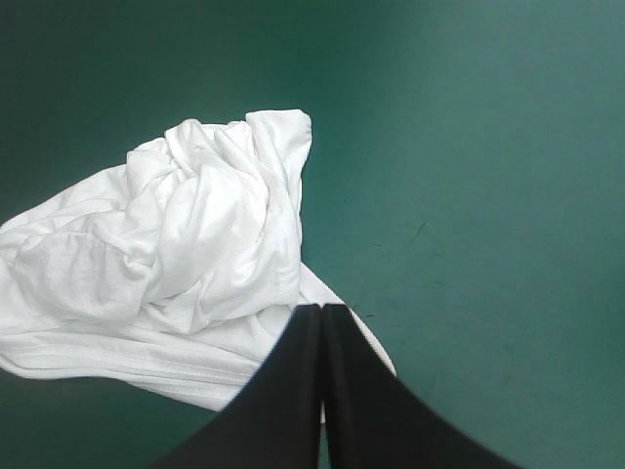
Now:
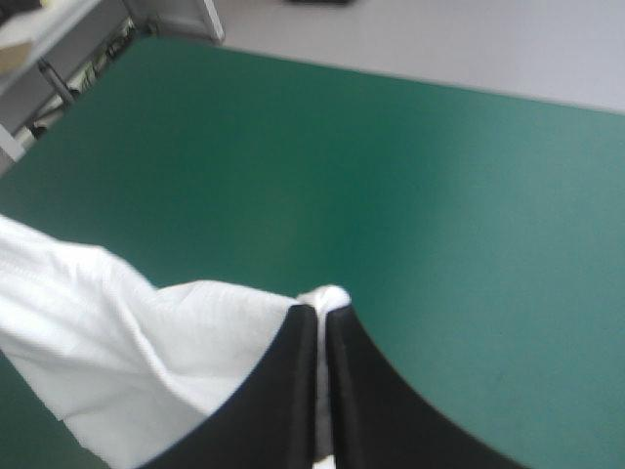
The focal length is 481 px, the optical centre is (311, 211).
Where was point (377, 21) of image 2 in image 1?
out of view
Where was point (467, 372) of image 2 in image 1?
[382, 243]
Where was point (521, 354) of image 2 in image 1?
[450, 216]
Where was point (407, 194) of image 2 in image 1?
[317, 19]
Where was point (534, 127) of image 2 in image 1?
out of view
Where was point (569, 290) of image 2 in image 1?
[514, 134]
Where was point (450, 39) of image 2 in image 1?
out of view
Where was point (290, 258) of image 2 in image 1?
[161, 111]
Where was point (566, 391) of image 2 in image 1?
[501, 257]
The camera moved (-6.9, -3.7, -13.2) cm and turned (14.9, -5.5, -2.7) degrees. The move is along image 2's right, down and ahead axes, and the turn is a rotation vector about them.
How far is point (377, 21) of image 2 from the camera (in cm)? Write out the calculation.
Match in image 1: out of view, so can't triangulate
Depth ~ 216.9 cm
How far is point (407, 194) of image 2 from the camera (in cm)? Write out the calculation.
Match in image 1: (317, 19)
Lens distortion: small
Corrected for the turn = (317, 19) rotated by (-14.9, 5.5, 2.7) degrees = (367, 154)
Parallax in x = 367 - 407 = -40 px
Pixels from centre = 367 - 311 = 56 px
Depth = (focal length * move right - pixels from centre * move ahead) / parallax = (481 * (-6.9) - 56 * (-13.2)) / (-40) = (-3318.9 - (-739.2)) / (-40) = -2579.7 / (-40) = 64.5 cm
